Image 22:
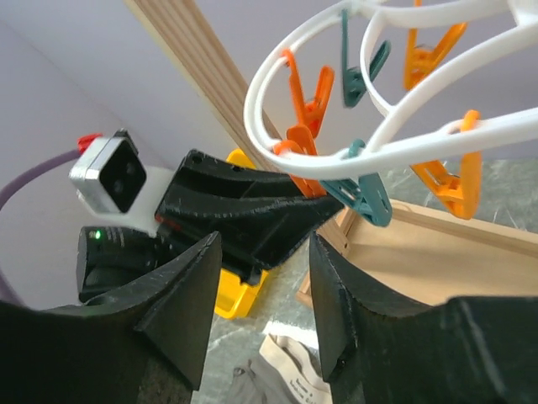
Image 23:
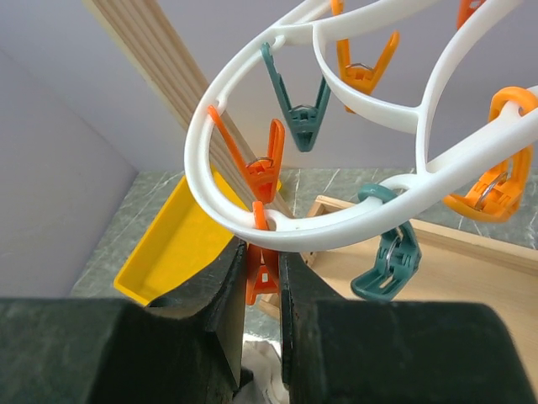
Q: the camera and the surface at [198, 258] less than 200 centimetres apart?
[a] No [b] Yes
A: [b] Yes
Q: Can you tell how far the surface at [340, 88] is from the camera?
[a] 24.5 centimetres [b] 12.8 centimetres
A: [b] 12.8 centimetres
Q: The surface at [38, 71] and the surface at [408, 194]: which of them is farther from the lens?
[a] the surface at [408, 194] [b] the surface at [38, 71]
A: [b] the surface at [38, 71]
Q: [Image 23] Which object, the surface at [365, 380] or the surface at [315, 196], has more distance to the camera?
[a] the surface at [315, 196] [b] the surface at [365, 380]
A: [a] the surface at [315, 196]
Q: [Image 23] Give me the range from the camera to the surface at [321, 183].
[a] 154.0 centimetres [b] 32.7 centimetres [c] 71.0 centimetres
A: [c] 71.0 centimetres
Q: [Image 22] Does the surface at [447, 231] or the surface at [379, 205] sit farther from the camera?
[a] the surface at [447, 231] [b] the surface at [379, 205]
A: [a] the surface at [447, 231]
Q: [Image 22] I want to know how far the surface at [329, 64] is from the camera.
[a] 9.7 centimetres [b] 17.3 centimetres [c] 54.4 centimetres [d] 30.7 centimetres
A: [c] 54.4 centimetres
